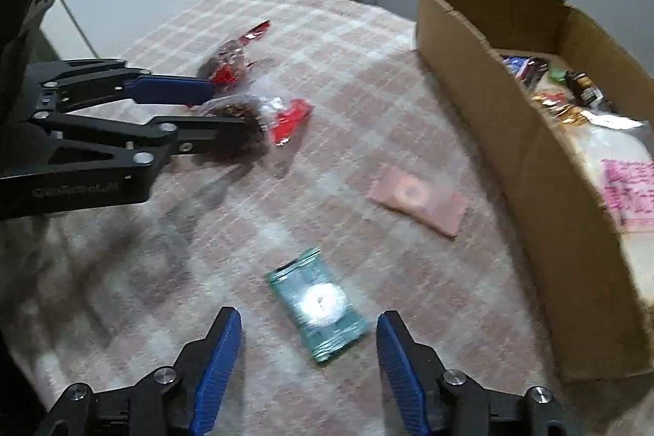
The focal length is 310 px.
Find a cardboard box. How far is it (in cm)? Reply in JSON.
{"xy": [487, 100], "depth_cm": 12.6}
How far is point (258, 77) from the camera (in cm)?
21.1
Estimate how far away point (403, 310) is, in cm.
12.7
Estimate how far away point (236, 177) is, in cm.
17.1
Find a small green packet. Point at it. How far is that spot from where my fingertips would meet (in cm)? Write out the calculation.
Where the fingertips would meet: at (308, 322), depth ≈ 12.9 cm
Small green packet: at (327, 322), depth ≈ 12.4 cm
Ahead = object depth − fingertip depth = 12.4 − 12.9 = -0.5 cm
Right of the fingertips ≈ 0.8 cm
Down from the fingertips ≈ -0.2 cm
Total distance = √(ahead² + right² + down²) = √((-0.5)² + 0.8² + (-0.2)²) = 1.0 cm
